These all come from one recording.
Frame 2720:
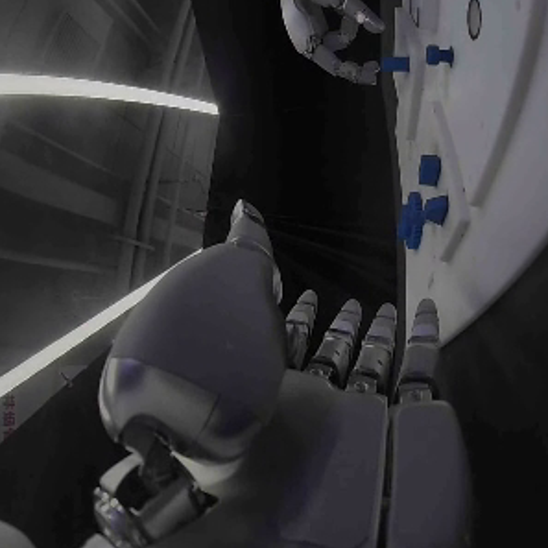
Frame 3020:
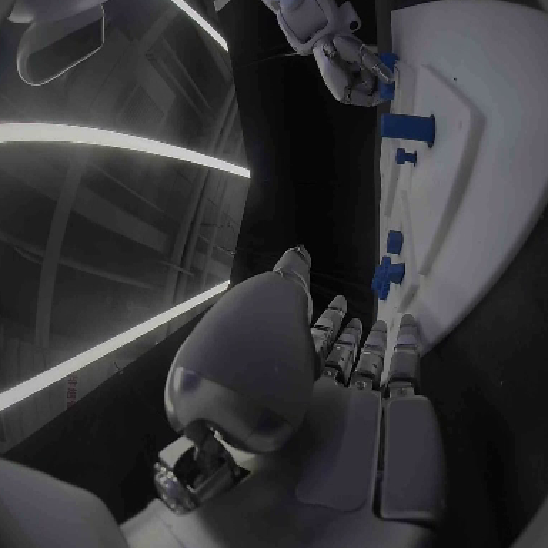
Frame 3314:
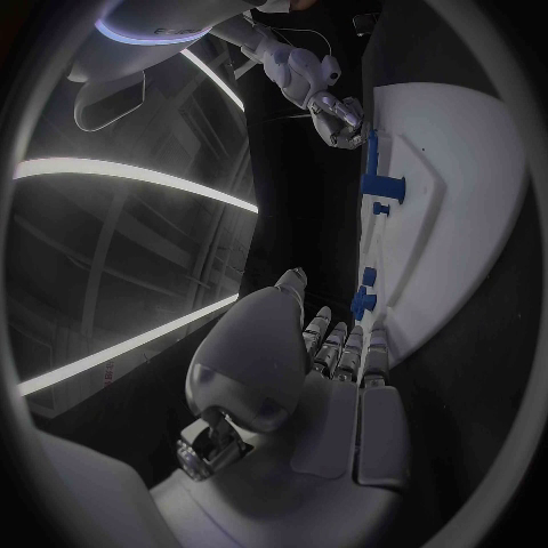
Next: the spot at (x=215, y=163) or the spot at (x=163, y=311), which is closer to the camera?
Of the spot at (x=215, y=163) and the spot at (x=163, y=311), nearest the camera position is the spot at (x=163, y=311).
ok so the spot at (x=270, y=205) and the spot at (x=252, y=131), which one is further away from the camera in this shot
Of the pair the spot at (x=270, y=205) and the spot at (x=252, y=131), the one farther out is the spot at (x=270, y=205).
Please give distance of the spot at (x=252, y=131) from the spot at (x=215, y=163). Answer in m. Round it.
The vector from the spot at (x=252, y=131) to the spot at (x=215, y=163) has a length of 1.4 m.
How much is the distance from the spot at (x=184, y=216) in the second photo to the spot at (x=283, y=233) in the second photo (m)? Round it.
The real-world distance between the spot at (x=184, y=216) in the second photo and the spot at (x=283, y=233) in the second photo is approximately 1.6 m.
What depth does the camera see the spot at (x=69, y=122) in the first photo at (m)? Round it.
As far as I can tell, the spot at (x=69, y=122) in the first photo is 1.5 m from the camera.
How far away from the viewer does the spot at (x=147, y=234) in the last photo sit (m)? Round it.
The camera depth at the spot at (x=147, y=234) in the last photo is 1.6 m.
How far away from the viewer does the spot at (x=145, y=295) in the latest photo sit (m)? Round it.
As far as I can tell, the spot at (x=145, y=295) in the latest photo is 1.7 m from the camera.
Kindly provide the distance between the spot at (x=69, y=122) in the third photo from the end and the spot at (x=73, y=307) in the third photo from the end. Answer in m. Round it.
In the real scene, the spot at (x=69, y=122) in the third photo from the end and the spot at (x=73, y=307) in the third photo from the end are separated by 1.4 m, point to point.
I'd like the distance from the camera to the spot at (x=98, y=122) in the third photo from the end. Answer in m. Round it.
The spot at (x=98, y=122) in the third photo from the end lies at roughly 1.8 m from the camera.
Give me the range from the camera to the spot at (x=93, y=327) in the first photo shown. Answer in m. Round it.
The distance between the lens and the spot at (x=93, y=327) in the first photo shown is 1.3 m.
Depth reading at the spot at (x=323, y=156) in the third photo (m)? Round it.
The spot at (x=323, y=156) in the third photo sits 1.2 m from the camera.
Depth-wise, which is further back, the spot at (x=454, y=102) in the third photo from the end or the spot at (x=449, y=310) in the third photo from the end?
In terms of distance to the camera, between the spot at (x=454, y=102) in the third photo from the end and the spot at (x=449, y=310) in the third photo from the end the larger belongs to the spot at (x=449, y=310) in the third photo from the end.
